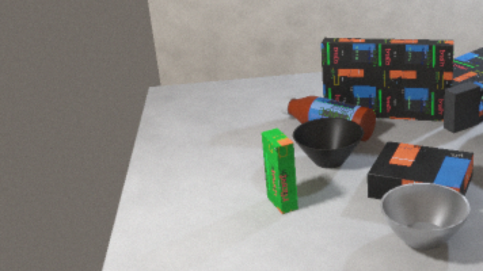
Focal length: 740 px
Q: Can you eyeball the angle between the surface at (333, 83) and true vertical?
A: 0 deg.
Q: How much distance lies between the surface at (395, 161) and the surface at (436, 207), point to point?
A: 4 inches.
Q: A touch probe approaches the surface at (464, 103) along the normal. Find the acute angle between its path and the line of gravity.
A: 90 deg.
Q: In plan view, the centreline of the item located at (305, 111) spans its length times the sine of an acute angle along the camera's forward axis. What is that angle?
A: 39 deg.
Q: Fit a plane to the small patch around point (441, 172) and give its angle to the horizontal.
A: 0 deg.
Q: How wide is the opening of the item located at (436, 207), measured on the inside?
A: 4 inches.
